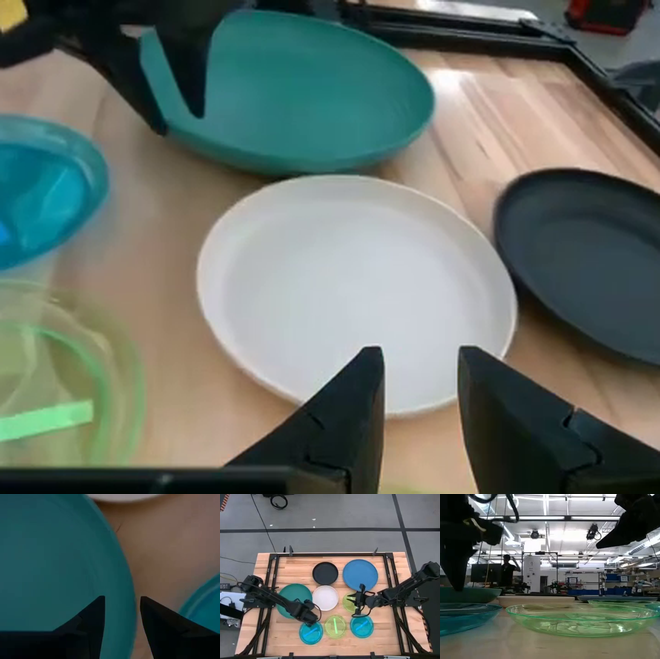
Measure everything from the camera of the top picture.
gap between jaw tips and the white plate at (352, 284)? approx 0.21m
